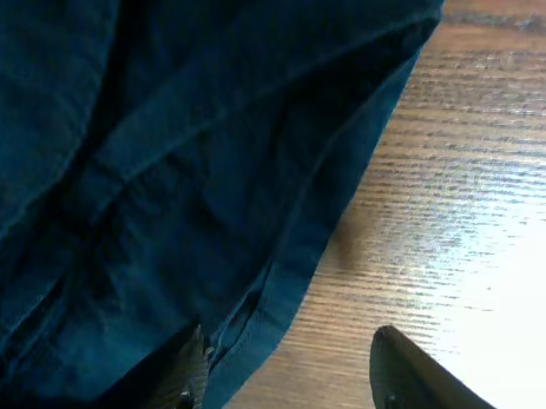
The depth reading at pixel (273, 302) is 119 mm.
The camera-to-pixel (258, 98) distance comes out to 96 mm.
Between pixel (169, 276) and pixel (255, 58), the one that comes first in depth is pixel (255, 58).
